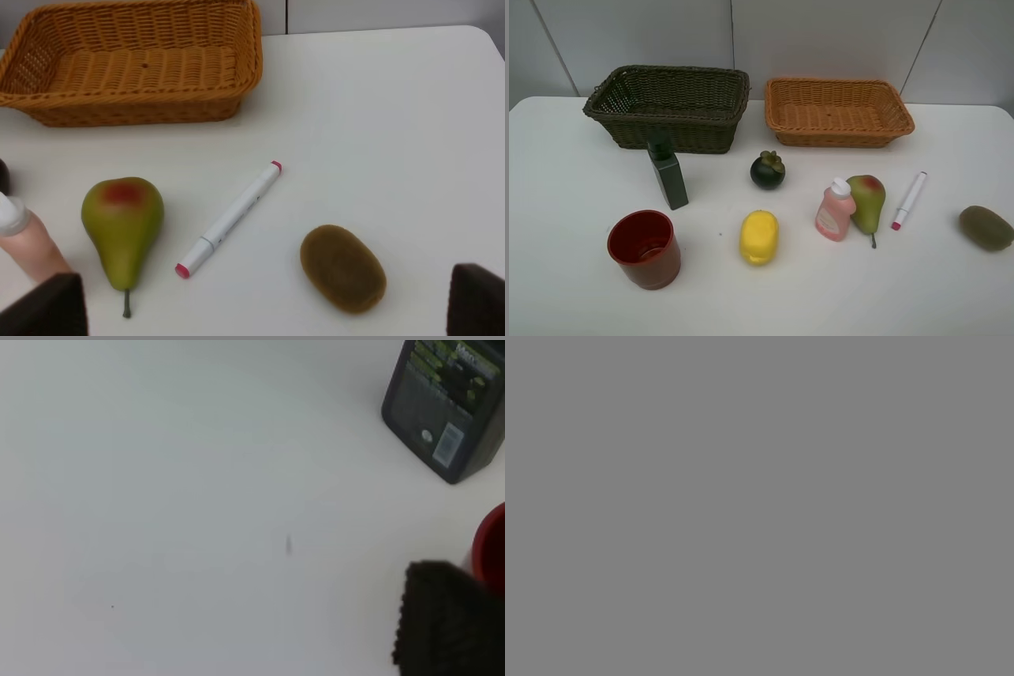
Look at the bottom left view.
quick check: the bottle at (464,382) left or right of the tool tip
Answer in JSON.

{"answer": "right"}

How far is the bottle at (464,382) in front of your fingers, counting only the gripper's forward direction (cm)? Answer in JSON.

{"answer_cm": 27.7}

